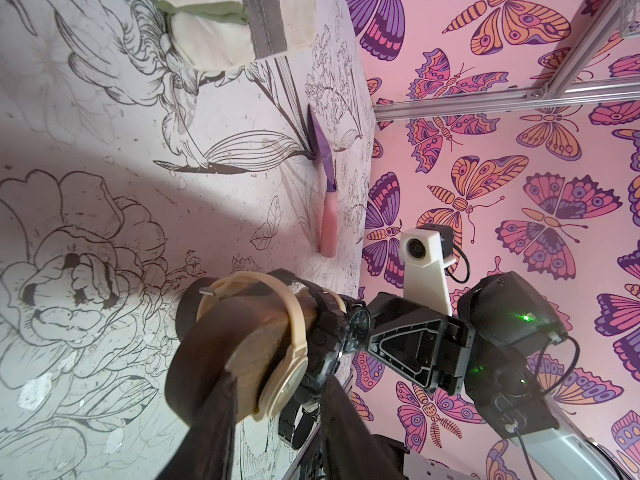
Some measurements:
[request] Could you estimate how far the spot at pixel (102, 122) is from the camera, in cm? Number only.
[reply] 11.7
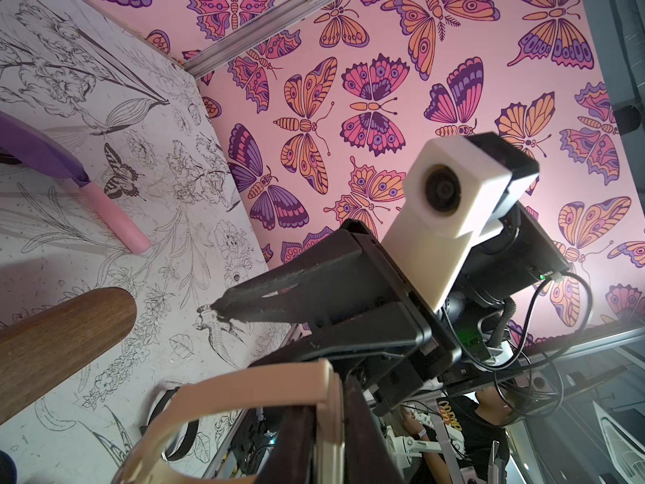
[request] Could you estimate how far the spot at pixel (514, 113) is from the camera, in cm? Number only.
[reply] 64.6
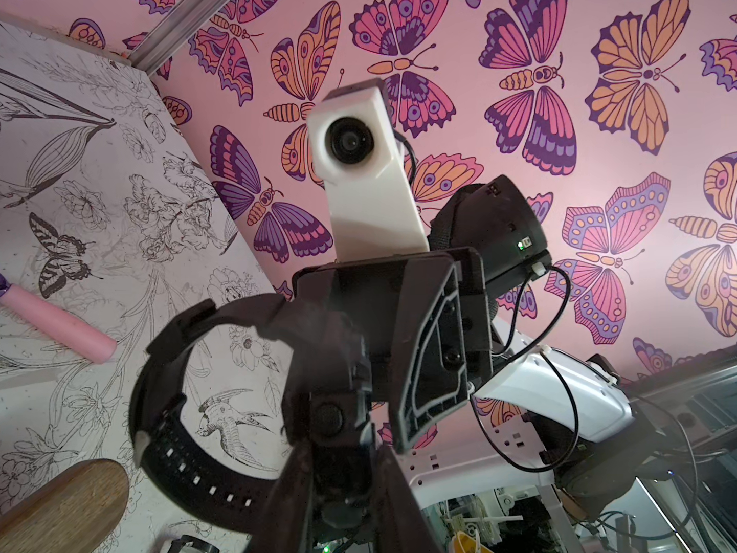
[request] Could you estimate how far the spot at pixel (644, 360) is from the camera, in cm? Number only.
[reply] 71.2
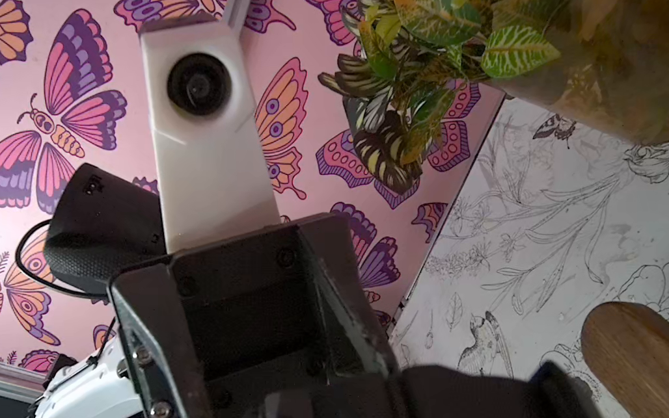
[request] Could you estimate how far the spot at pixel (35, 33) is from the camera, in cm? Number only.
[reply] 60.6
